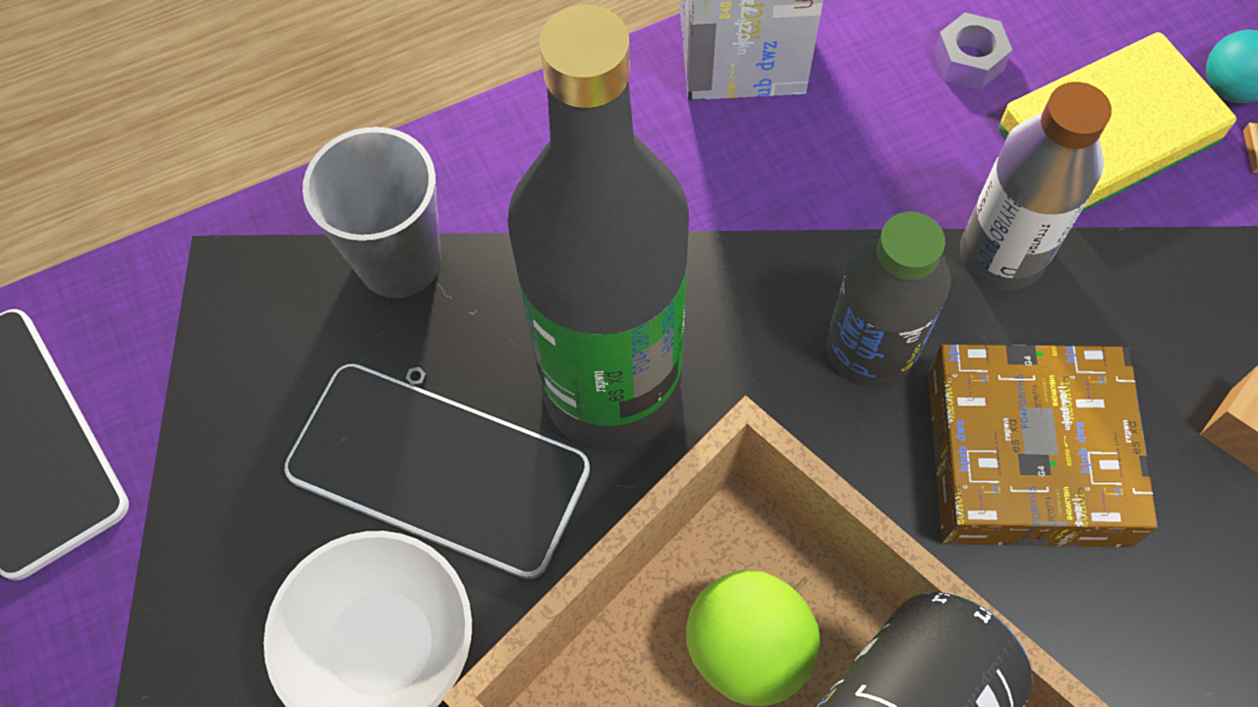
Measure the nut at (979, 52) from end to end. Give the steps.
True size ≈ 4.3 cm
Endpoints: (937, 42), (1007, 60)
Size in the image = √((1007 - 937)² + (60 - 42)²) = 72 px
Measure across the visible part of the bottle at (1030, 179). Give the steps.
True size ≈ 4.9 cm
Endpoints: (997, 160), (1081, 209)
Size in the image = √((1081 - 997)² + (209 - 160)²) = 97 px
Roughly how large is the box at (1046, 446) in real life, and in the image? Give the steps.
True size ≈ 10.4 cm
Endpoints: (934, 446), (1144, 446)
Size in the image = 1144 - 934 = 210 px
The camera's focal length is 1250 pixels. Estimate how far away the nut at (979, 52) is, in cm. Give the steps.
Distance from the camera = focal length × true size / size in the image = 1250 × 4.3 / 72 = 74.7 cm
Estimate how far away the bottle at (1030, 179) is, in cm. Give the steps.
Distance from the camera = focal length × true size / size in the image = 1250 × 4.9 / 97 = 63.1 cm
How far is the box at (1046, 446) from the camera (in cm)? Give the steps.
Distance from the camera = focal length × true size / size in the image = 1250 × 10.4 / 210 = 61.9 cm
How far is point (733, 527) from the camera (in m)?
0.65
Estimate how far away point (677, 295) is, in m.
0.55
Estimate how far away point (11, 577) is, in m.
0.65
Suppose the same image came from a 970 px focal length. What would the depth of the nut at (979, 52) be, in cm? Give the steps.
Distance from the camera = focal length × true size / size in the image = 970 × 4.3 / 72 = 57.9 cm
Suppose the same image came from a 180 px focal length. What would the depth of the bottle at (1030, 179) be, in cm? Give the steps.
Distance from the camera = focal length × true size / size in the image = 180 × 4.9 / 97 = 9.1 cm
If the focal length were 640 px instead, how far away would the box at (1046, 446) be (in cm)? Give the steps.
Distance from the camera = focal length × true size / size in the image = 640 × 10.4 / 210 = 31.7 cm
